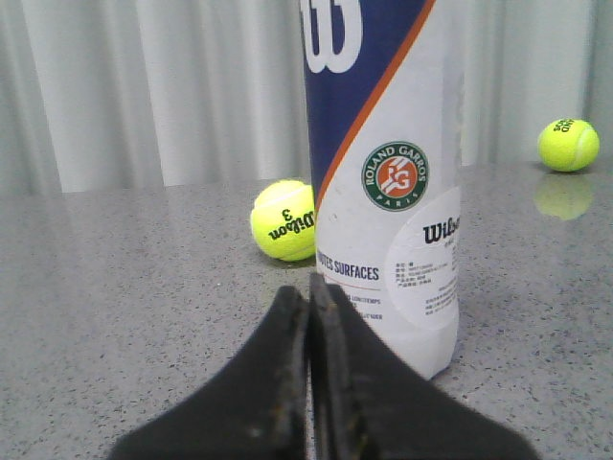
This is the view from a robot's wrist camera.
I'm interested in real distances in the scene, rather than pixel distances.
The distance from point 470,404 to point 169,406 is 15.1 centimetres.
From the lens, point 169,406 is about 24.3 centimetres away.
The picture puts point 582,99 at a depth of 63.6 centimetres.
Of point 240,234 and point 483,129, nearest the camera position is point 240,234.
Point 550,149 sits 58.0 centimetres from the camera.
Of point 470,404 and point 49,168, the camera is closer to point 470,404.
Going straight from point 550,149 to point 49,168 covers 66.6 centimetres.
